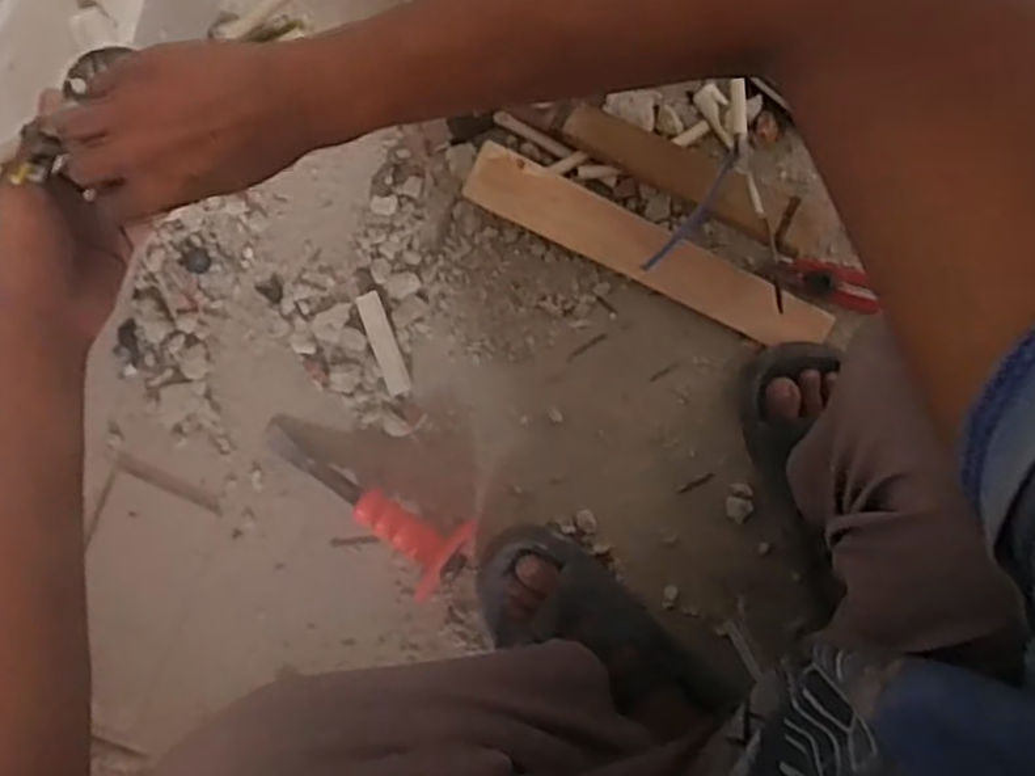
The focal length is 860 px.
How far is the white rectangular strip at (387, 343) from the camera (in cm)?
72.0
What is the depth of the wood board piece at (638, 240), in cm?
69.5
